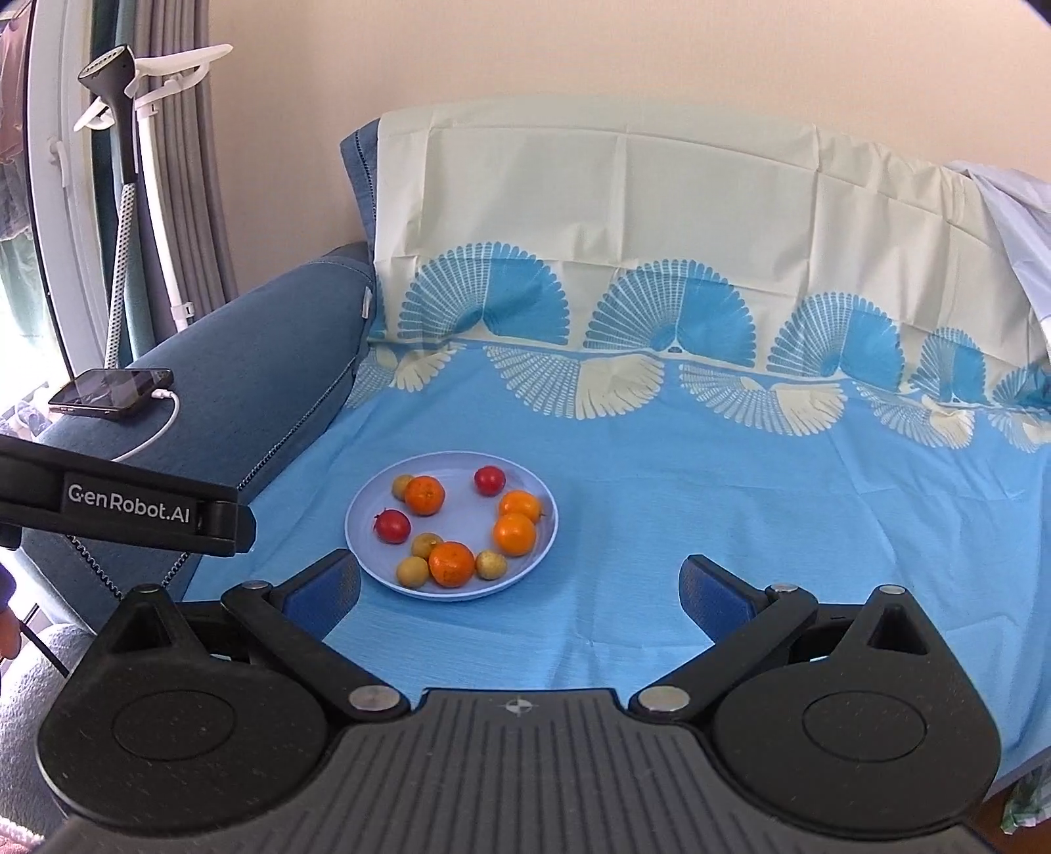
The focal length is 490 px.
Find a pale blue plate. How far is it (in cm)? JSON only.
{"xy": [465, 520], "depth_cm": 45.0}
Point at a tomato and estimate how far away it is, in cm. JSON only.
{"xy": [491, 478], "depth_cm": 47.3}
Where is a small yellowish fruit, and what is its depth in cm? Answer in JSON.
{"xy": [491, 564], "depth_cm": 38.6}
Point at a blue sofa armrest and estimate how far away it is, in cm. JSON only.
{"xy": [264, 372], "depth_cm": 48.4}
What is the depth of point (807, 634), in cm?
7.4
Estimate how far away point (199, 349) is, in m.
0.437
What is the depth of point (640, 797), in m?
0.040
